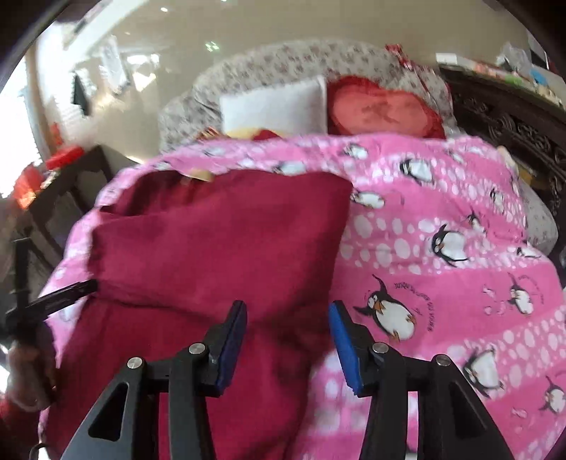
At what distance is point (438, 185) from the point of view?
0.776ft

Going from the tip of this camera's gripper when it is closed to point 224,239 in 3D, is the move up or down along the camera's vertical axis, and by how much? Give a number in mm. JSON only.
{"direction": "up", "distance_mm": 48}

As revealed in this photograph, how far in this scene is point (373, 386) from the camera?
6.1 cm

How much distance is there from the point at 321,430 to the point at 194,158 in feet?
1.596

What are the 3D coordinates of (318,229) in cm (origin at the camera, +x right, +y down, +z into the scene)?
(2.6, -1.7, 16.5)

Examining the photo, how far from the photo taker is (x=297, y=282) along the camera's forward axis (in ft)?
0.475

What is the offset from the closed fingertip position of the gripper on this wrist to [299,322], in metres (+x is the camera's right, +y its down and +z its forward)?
(0.009, 0.010, 0.009)

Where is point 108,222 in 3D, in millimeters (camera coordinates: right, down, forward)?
(-270, -44, 253)

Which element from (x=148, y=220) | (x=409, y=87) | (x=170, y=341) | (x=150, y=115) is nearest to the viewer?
(x=170, y=341)

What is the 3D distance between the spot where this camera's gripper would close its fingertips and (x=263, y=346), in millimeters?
37

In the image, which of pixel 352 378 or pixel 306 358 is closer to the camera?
pixel 352 378

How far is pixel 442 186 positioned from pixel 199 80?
103.4 centimetres

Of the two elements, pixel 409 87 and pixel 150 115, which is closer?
pixel 409 87

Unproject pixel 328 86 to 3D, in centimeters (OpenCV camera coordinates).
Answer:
(16.0, -60.0, 61.7)

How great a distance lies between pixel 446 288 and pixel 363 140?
11.12 inches

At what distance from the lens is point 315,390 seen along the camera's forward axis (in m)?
0.127

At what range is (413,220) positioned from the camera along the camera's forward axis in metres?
0.196

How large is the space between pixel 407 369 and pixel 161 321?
212 millimetres

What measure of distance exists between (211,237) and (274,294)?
97mm

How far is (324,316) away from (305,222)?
7.3cm

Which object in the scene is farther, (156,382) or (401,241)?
(401,241)

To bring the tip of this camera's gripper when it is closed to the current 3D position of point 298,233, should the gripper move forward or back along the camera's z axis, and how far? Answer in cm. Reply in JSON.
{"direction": "forward", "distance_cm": 3.7}

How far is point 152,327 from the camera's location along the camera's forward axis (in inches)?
7.30

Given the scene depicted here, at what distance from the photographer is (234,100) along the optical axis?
0.684m

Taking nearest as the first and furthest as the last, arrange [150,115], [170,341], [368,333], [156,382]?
[156,382], [368,333], [170,341], [150,115]

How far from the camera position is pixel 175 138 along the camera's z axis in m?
0.826

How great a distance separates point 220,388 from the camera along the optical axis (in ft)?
0.202
